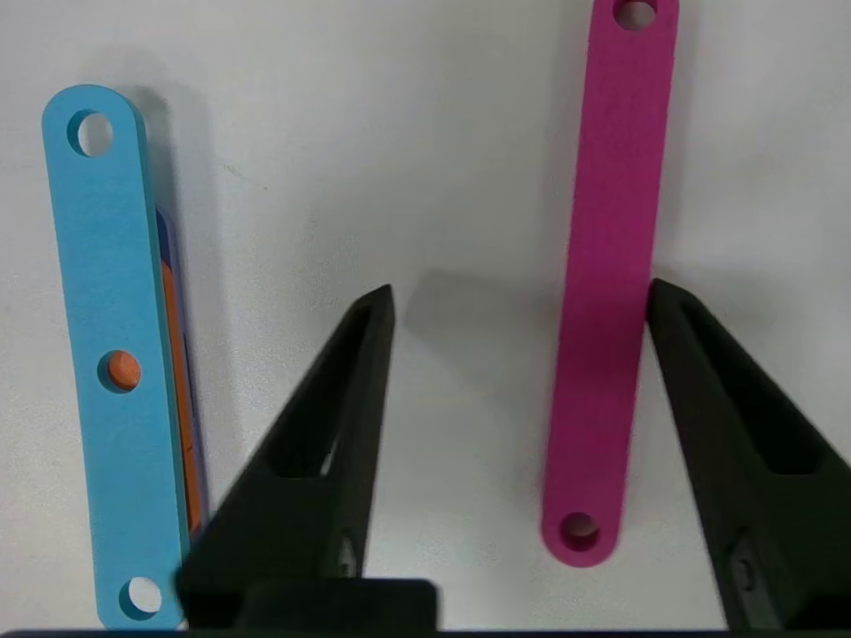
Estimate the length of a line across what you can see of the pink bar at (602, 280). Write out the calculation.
True size ≈ 1.8 cm
Edges: (567, 277), (648, 285)
Size in pixels = √((648 - 567)² + (285 - 277)²) = 81 px
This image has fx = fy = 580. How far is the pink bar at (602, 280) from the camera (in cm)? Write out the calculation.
Distance = focal length × true size / size in pixels = 580 × 1.8 / 81 = 12.9 cm
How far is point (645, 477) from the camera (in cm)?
13.4
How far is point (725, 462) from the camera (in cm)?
9.3
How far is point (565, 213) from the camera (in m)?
0.130
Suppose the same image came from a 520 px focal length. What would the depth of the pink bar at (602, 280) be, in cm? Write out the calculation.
Distance = focal length × true size / size in pixels = 520 × 1.8 / 81 = 11.6 cm
